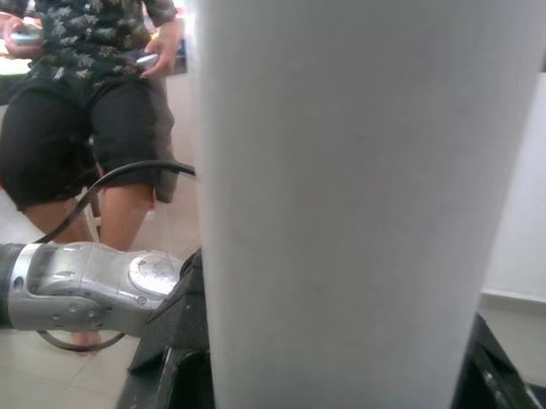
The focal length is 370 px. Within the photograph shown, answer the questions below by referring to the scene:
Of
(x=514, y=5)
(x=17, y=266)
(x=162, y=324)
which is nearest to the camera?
(x=514, y=5)

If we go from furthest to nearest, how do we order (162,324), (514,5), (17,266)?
(17,266) > (162,324) > (514,5)

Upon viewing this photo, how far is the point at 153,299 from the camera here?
0.860 ft

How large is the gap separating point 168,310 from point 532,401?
0.066 m

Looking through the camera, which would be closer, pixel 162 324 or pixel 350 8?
pixel 350 8

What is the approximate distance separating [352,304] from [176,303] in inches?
1.43

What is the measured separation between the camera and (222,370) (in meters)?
0.061

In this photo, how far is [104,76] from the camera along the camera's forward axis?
1052mm

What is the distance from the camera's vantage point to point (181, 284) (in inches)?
3.23

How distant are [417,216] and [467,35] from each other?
2.4 centimetres

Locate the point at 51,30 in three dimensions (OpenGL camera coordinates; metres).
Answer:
(-0.635, 0.500, -1.048)

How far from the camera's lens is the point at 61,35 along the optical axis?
105.0 cm

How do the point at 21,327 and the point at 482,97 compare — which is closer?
the point at 482,97

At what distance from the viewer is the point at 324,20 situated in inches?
1.79

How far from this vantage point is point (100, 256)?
0.279 metres

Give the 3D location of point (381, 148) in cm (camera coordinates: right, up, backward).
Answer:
(1.5, 0.8, -4.9)

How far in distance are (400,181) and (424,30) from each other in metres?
0.019

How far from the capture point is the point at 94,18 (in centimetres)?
104.5

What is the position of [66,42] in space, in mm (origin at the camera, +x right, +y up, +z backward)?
(-597, 469, -1055)

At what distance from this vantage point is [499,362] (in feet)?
0.223

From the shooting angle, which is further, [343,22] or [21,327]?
[21,327]

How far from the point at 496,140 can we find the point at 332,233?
25 millimetres

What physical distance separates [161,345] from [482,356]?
0.188 feet
